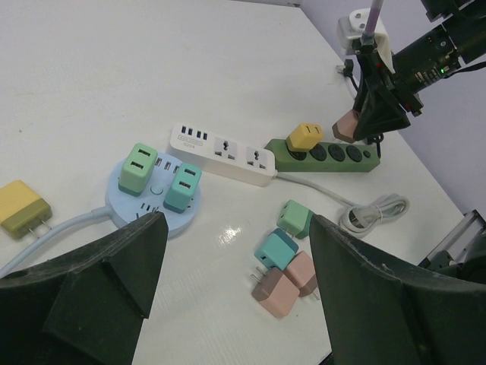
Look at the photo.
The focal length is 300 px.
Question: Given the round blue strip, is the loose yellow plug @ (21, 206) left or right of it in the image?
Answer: left

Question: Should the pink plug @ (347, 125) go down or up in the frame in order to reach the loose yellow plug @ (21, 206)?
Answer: down

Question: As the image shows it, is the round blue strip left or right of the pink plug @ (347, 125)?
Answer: left

